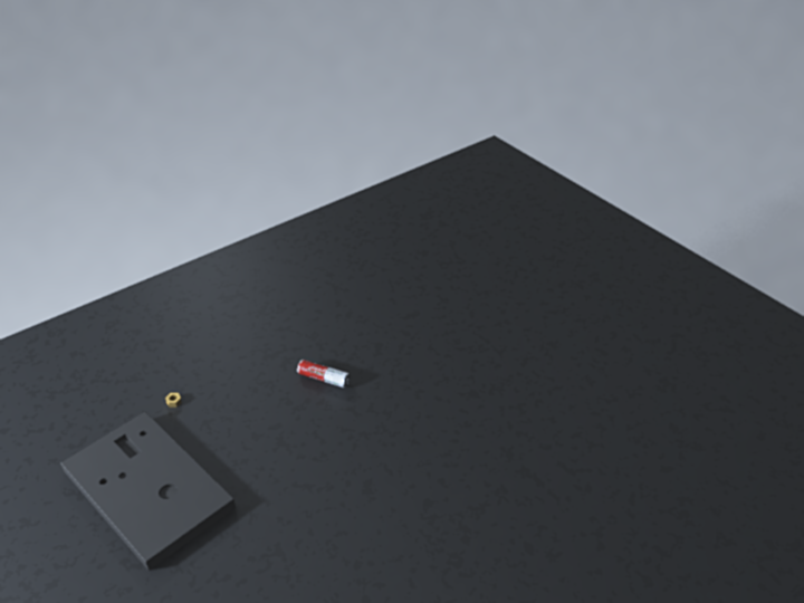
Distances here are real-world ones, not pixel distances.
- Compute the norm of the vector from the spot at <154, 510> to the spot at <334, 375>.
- approximately 11 inches
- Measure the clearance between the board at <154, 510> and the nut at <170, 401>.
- approximately 1 inch
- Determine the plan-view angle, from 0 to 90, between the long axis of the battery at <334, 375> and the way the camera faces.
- approximately 65°
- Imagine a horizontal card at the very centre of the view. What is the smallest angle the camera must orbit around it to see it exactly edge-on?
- approximately 40°
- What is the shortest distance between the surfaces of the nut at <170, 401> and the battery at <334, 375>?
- approximately 6 inches
